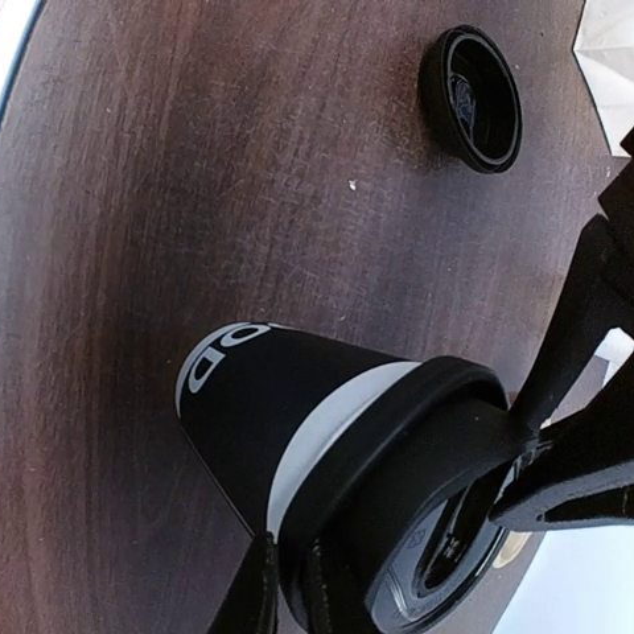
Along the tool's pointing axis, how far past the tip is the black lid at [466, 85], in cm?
19.7 cm
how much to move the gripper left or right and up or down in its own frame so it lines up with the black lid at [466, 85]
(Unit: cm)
right by 10.5 cm, up by 12.0 cm
